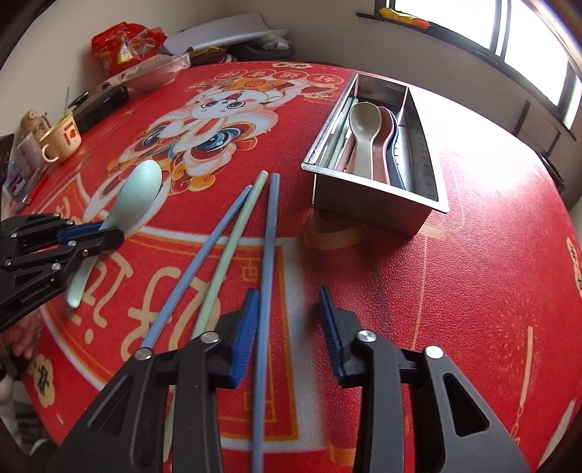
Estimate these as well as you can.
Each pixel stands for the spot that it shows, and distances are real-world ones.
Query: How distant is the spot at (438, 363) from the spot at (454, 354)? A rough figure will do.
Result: 0.08 m
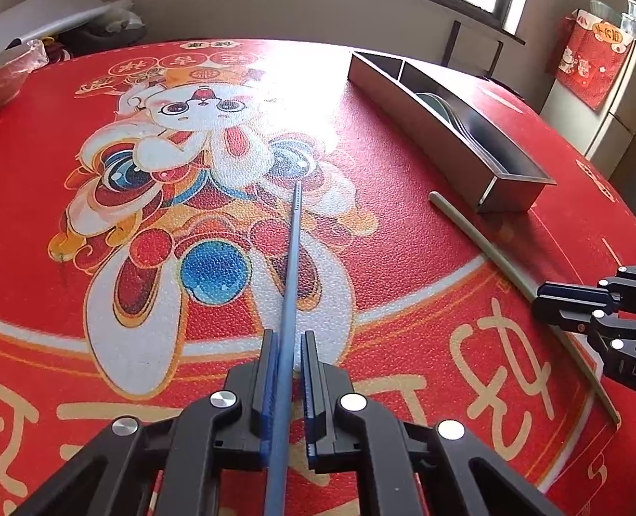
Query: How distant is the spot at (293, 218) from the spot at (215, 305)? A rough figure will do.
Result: 0.07 m
